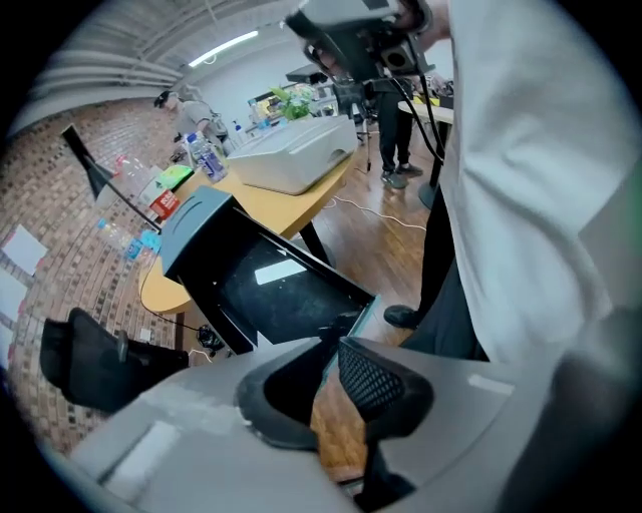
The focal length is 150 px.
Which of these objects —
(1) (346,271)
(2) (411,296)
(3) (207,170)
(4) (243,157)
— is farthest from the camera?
(1) (346,271)

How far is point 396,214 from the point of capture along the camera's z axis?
45.77 inches

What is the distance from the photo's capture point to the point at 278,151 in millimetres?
199

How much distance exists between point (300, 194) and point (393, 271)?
874 millimetres

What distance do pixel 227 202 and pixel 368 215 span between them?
1.197 m

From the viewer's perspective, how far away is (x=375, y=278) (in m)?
0.962

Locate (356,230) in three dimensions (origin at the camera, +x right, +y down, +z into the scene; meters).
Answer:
(0.259, -0.223, 1.186)

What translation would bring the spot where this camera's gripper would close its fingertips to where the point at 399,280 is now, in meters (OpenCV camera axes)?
(0.478, 0.085, 0.801)

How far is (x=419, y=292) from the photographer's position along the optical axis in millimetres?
838

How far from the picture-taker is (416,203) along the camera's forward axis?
1168mm

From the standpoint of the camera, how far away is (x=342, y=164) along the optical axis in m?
0.287

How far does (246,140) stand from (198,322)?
58.48 inches

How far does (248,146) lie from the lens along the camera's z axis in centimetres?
30.4

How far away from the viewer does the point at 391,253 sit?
1011 mm

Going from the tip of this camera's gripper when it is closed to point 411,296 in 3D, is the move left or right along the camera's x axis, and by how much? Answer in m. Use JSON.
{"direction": "right", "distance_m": 0.529}

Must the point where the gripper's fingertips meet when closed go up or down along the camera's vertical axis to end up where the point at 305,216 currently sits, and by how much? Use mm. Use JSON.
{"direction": "up", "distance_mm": 122}

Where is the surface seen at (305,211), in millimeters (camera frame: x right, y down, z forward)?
(-30, -76, 237)

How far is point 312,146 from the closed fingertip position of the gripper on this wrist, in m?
0.260

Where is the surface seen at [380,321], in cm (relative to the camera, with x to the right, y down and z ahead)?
(33.3, 37.0, 82.6)

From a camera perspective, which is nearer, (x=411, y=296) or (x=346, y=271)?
(x=411, y=296)

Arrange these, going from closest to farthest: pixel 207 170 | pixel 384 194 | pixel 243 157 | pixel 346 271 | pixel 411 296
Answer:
pixel 243 157
pixel 207 170
pixel 411 296
pixel 346 271
pixel 384 194

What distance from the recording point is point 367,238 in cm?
112.2

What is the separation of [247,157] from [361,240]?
38.70 inches

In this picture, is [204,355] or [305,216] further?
[204,355]

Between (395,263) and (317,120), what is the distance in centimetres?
92.6

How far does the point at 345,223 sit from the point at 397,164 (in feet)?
3.108

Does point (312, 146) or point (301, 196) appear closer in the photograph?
point (312, 146)
